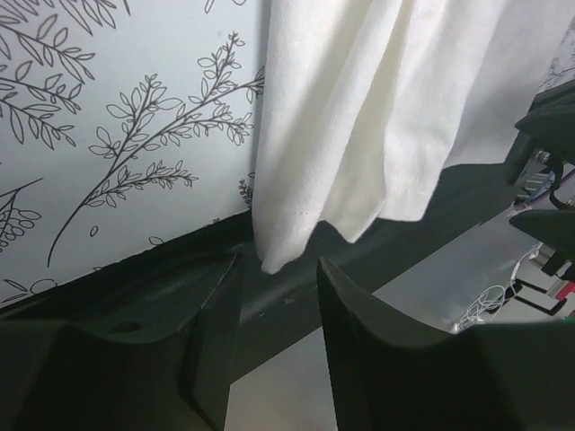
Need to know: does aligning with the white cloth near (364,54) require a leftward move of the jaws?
no

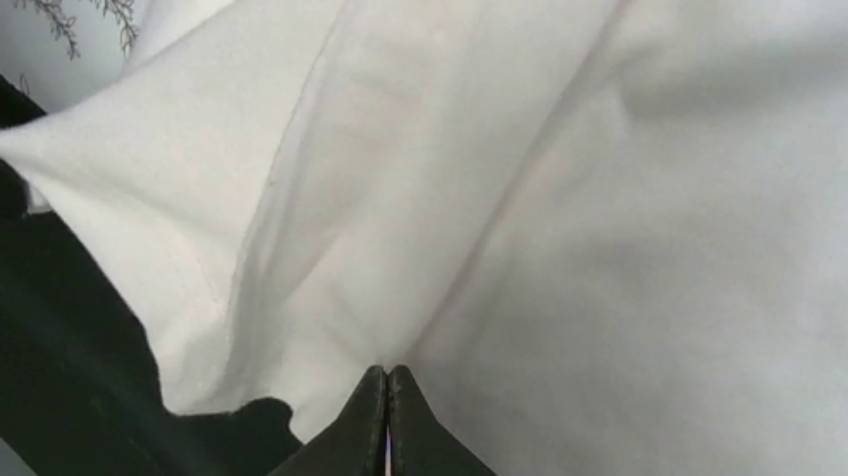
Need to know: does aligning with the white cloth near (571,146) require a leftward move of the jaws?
no

